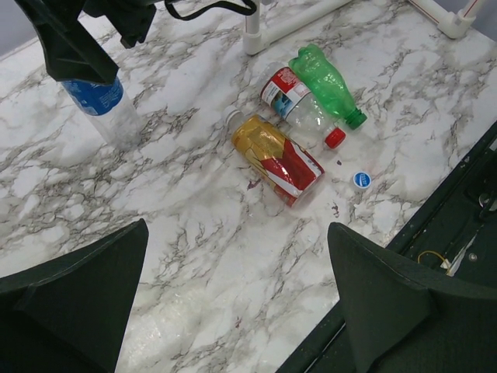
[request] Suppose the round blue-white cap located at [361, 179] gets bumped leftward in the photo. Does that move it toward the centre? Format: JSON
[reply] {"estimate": "yes"}
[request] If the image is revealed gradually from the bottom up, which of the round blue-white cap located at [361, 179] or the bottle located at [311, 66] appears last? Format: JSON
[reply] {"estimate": "the bottle"}
